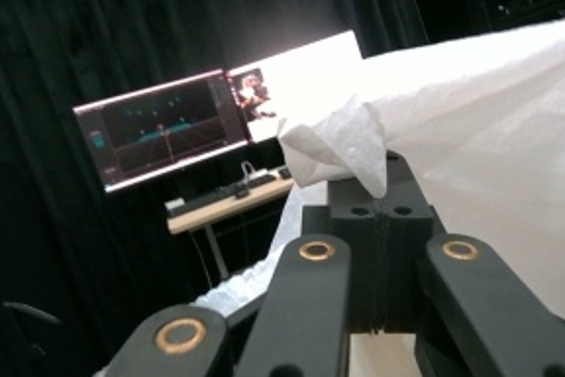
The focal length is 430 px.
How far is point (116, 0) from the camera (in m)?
1.864
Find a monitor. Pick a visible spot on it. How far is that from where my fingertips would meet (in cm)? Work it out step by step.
Where the fingertips would meet: at (360, 185), depth ≈ 11.2 cm
Monitor: at (167, 124), depth ≈ 171.0 cm
Ahead = object depth − fingertip depth = 171.0 − 11.2 = 159.8 cm
Right of the fingertips ≈ -62.1 cm
Down from the fingertips ≈ -14.8 cm
Total distance = √(ahead² + right² + down²) = √(159.8² + (-62.1)² + (-14.8)²) = 172.1 cm
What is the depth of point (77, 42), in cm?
181.2
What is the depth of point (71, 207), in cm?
179.4
